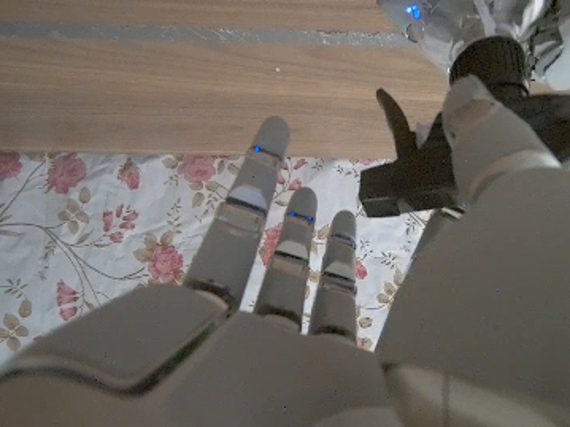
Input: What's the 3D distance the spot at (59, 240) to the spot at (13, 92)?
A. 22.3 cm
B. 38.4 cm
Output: A
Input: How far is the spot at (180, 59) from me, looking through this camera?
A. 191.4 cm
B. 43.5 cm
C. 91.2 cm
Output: B
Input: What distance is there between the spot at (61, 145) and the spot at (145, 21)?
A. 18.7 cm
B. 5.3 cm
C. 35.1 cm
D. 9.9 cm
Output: C
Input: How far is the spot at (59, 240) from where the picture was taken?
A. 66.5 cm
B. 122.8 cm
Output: A
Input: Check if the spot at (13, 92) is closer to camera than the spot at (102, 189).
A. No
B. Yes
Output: B
